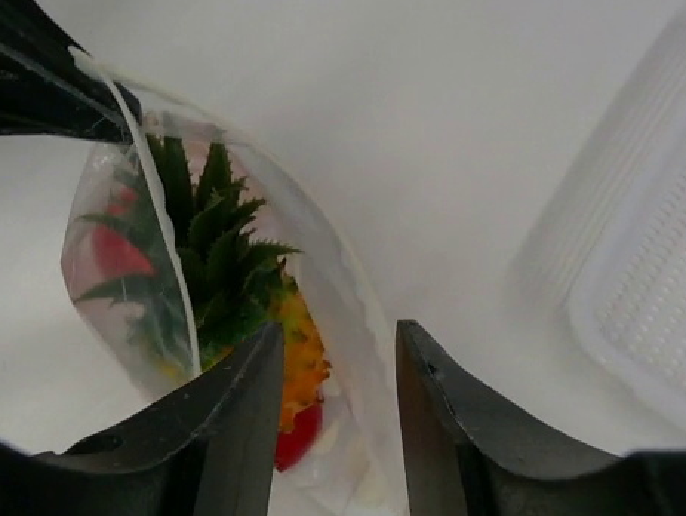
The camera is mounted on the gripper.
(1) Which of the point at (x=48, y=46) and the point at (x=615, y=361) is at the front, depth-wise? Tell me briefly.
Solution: The point at (x=48, y=46), I think.
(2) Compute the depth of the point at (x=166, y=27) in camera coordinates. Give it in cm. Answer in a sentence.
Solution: It's roughly 51.7 centimetres from the lens.
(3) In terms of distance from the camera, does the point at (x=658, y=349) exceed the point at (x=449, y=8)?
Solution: no
